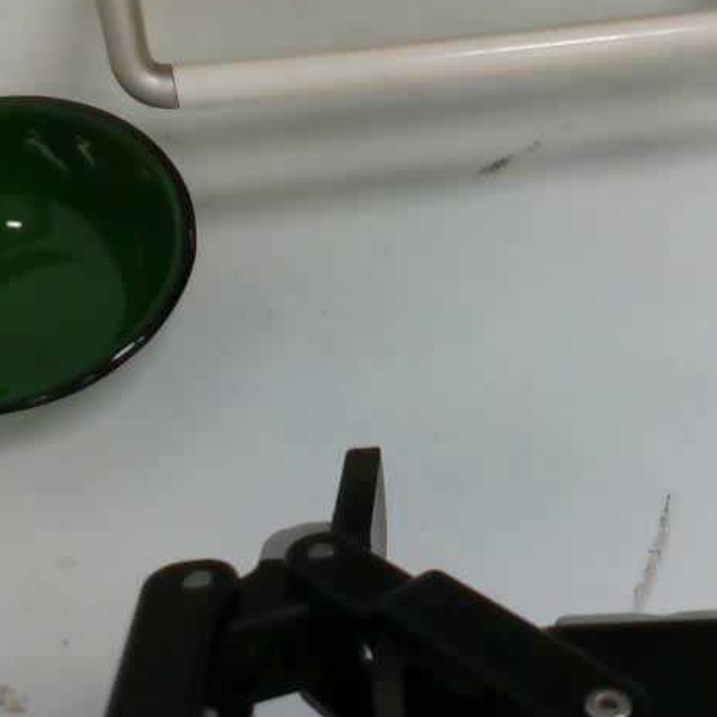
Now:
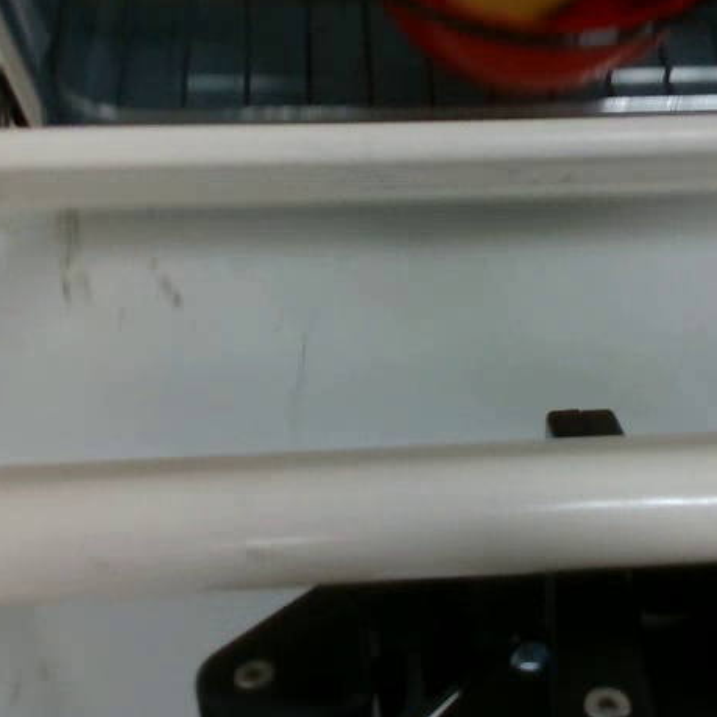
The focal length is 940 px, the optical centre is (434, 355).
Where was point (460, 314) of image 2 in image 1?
out of view
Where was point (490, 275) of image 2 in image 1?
out of view
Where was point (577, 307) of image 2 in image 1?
out of view
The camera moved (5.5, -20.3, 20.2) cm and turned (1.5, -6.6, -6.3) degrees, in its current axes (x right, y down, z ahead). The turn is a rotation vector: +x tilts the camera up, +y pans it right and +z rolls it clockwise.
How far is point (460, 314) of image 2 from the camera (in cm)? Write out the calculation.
In image 1: out of view, so can't triangulate
Estimated depth ≈ 34.8 cm
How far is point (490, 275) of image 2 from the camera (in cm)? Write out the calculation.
In image 1: out of view, so can't triangulate
Estimated depth ≈ 35.7 cm
